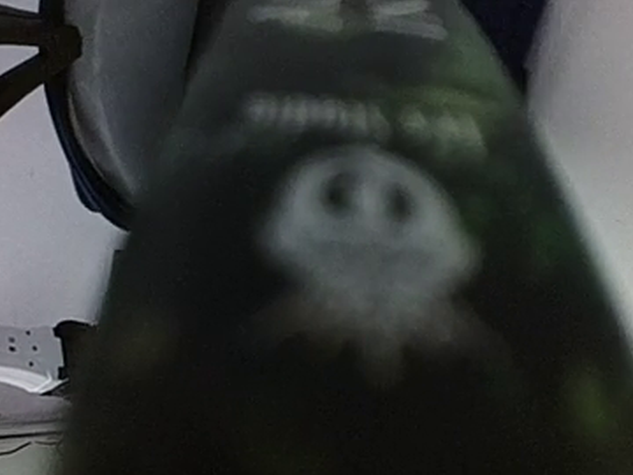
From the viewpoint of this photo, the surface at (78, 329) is 26.2 in away.
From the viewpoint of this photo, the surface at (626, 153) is 9.2 in away.
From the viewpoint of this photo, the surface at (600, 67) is 9.7 in away.
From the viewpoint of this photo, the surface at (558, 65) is 10.5 in away.
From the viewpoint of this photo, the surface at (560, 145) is 10.5 in away.
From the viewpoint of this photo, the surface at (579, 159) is 10.1 in away.
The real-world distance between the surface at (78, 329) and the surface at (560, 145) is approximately 22.8 in.
